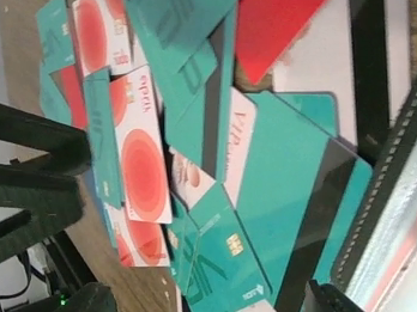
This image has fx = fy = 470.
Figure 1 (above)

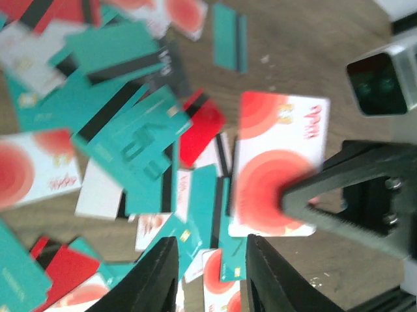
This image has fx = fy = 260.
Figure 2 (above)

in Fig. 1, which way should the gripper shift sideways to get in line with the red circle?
left
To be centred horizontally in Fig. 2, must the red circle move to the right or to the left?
right
